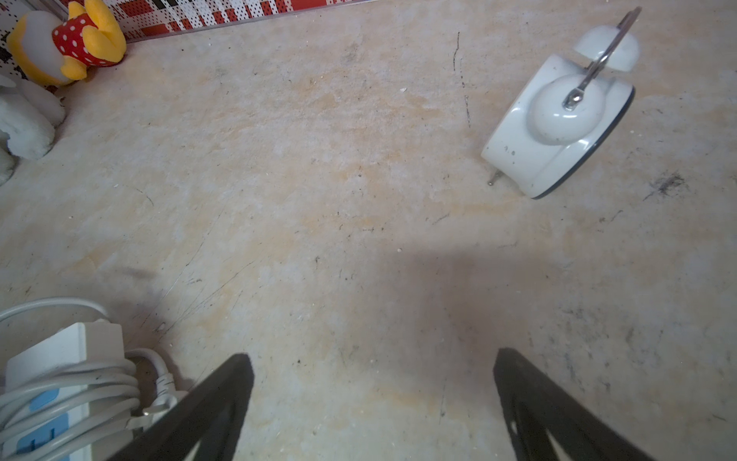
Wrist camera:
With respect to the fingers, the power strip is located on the left.
